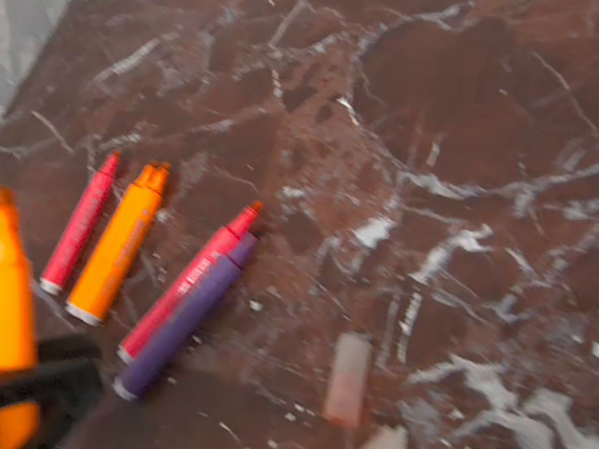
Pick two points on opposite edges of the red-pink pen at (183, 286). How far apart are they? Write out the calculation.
Actual size ~ 12.2 cm
Opposite edges: (120, 357), (259, 202)
Size in pixels = sqrt((259 - 120)**2 + (357 - 202)**2) = 208 px
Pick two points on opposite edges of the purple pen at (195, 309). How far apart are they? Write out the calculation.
Actual size ~ 11.7 cm
Opposite edges: (121, 397), (256, 237)
Size in pixels = sqrt((256 - 121)**2 + (397 - 237)**2) = 209 px
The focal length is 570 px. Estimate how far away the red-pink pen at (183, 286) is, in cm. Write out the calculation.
Distance from the camera = focal length * actual size / size in pixels = 570 * 12.2 / 208 = 33.4 cm
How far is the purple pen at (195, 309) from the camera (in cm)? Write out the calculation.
Distance from the camera = focal length * actual size / size in pixels = 570 * 11.7 / 209 = 31.9 cm
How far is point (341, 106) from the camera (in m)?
0.374
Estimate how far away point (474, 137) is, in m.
0.303
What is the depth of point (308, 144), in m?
0.373
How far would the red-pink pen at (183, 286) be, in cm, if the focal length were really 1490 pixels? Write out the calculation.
Distance from the camera = focal length * actual size / size in pixels = 1490 * 12.2 / 208 = 87.4 cm
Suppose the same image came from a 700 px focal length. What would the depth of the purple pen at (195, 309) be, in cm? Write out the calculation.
Distance from the camera = focal length * actual size / size in pixels = 700 * 11.7 / 209 = 39.2 cm
